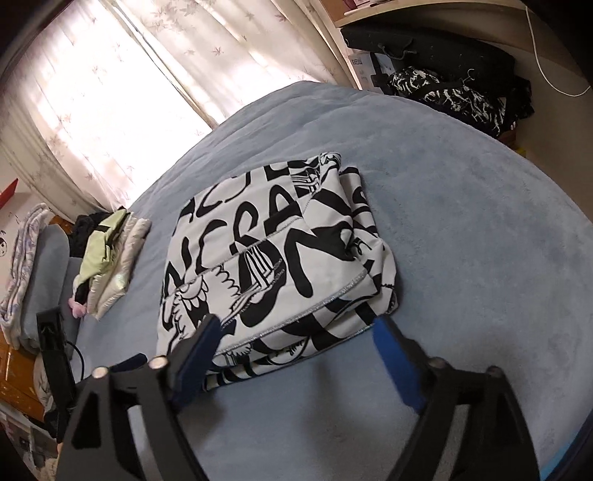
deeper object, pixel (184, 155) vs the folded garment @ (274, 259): Pixel (184, 155)
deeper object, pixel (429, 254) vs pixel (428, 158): Pixel (428, 158)
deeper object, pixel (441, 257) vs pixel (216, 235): Pixel (216, 235)
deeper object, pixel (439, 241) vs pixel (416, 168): Pixel (416, 168)
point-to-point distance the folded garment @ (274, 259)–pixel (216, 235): 0.11 m
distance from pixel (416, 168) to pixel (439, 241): 0.12 m
